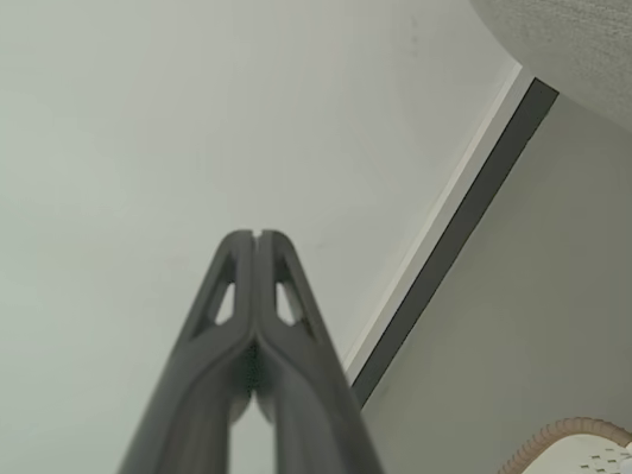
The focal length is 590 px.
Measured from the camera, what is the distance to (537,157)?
73.9 centimetres

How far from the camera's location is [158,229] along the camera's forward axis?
2.333ft

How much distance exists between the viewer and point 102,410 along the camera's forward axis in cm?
85.2

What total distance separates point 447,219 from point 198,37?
39.5 cm

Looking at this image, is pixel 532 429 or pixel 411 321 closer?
pixel 532 429

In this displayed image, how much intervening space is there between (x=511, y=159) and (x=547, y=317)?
0.209 m

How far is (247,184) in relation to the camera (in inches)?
27.75

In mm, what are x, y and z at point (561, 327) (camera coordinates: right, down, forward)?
(262, 96, 651)

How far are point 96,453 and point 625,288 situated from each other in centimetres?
77.2

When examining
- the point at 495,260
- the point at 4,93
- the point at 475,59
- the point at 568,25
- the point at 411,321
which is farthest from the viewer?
the point at 411,321

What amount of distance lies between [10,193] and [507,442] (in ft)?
2.083

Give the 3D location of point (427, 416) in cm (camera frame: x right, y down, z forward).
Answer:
(14.9, 24.3, 81.5)

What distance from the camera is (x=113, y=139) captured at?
2.095ft

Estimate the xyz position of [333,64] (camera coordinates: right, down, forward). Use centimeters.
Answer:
(1.8, -19.5, 64.8)

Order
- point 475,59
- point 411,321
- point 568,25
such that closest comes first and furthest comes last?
point 568,25 → point 475,59 → point 411,321

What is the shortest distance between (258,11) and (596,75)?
1.313ft

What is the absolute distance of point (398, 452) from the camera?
84.9 centimetres

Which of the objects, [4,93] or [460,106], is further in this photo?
[460,106]

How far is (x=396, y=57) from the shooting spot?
0.659 metres

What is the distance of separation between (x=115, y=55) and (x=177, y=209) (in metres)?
0.199

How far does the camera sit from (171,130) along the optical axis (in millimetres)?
647

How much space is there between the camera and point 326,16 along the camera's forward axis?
0.617 m
